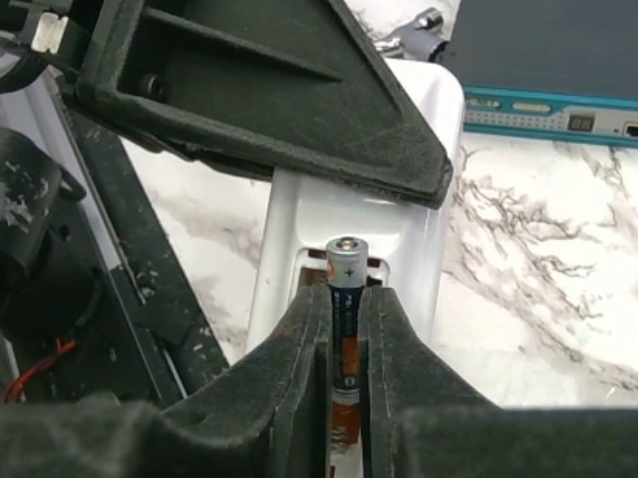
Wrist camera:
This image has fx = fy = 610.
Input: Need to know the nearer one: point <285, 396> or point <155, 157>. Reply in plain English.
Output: I'd say point <285, 396>.
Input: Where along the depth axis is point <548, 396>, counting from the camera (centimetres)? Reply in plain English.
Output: 32.4 centimetres or so.
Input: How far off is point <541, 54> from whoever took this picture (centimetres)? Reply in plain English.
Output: Maybe 40.1 centimetres.
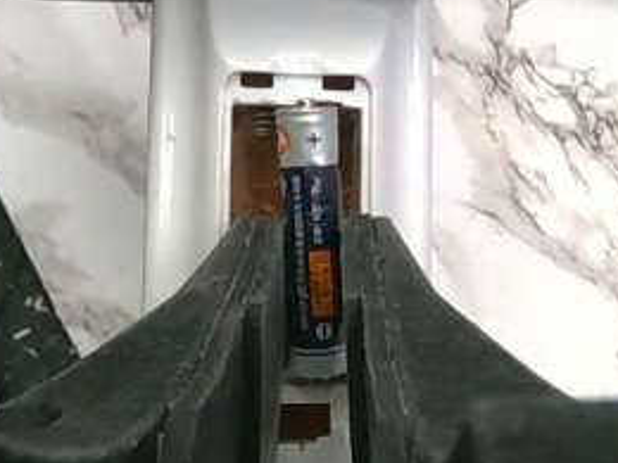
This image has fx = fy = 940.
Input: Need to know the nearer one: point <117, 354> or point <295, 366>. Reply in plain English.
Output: I'd say point <117, 354>.
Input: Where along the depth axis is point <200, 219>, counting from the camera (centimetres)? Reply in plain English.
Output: 15.1 centimetres or so.
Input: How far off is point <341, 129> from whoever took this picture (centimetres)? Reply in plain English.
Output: Maybe 15.2 centimetres.
